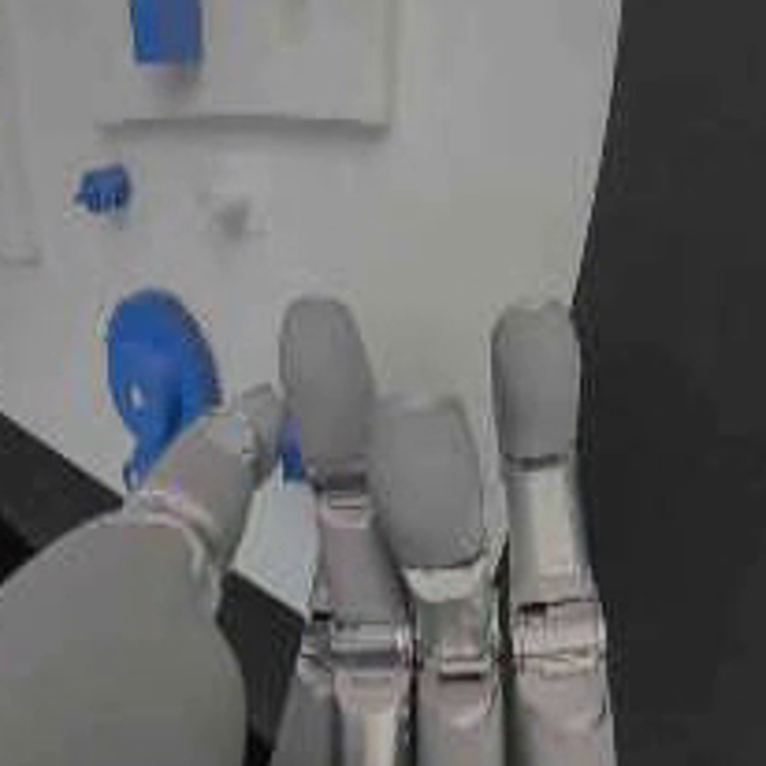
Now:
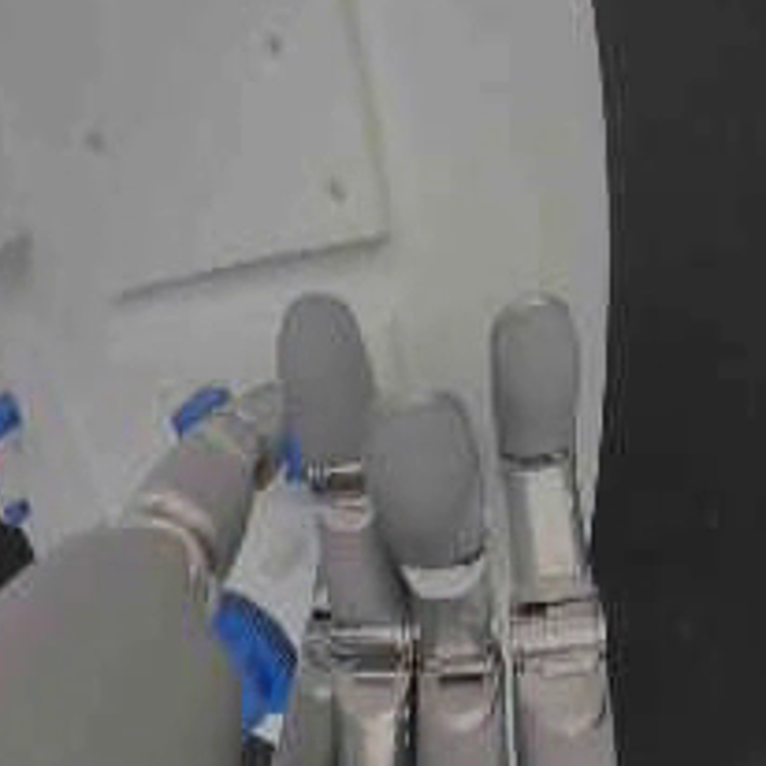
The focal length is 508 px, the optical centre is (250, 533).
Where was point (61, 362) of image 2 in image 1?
[25, 9]
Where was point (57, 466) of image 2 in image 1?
out of view
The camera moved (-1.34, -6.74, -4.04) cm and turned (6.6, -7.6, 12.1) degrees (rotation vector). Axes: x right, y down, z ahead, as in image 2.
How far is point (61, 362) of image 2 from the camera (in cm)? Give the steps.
Match in image 1: (25, 9)
Lens distortion: too large to triangulate
Depth ~ 22.1 cm
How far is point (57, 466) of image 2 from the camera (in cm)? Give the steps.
Match in image 1: out of view, so can't triangulate
Depth ~ 27.1 cm
